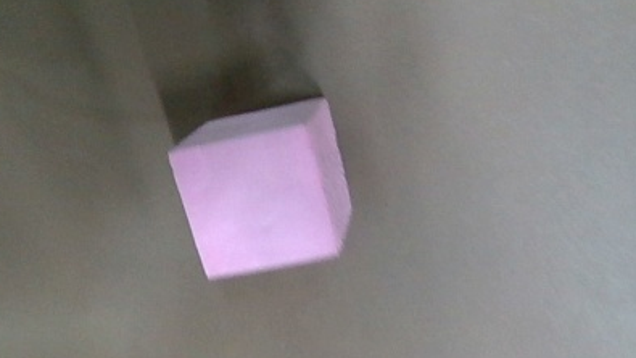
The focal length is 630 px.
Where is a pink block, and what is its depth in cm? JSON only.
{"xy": [260, 174], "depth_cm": 27.0}
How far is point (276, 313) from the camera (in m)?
0.358
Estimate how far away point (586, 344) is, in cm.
34.4
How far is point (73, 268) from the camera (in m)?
0.364
